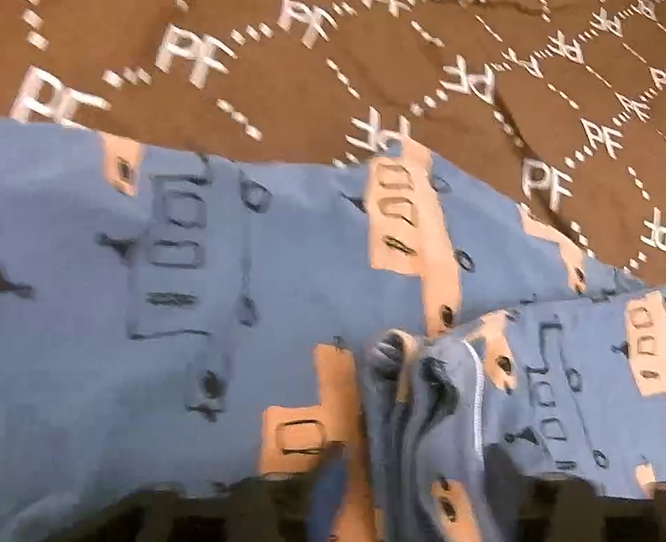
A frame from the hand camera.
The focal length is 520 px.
is the spot at (x=469, y=158) further away than 200 mm from cam
(Y/N)
Y
Where along the depth axis is the spot at (x=332, y=428), counting from the camera in mm? No need to be exact.
Depth: 169 mm.
The pants at (x=430, y=404) further away than the spot at (x=600, y=16)? (Y/N)
N
The spot at (x=578, y=337) — depth in mm? No need to be exact.
Depth: 228 mm.
Please tell me whether the spot at (x=1, y=339) or the spot at (x=641, y=91) is farther from the camera.
the spot at (x=641, y=91)
how far away is the spot at (x=301, y=223) from the camera in this shot
Give it in mm. No need to be exact.
Roughly 192 mm.
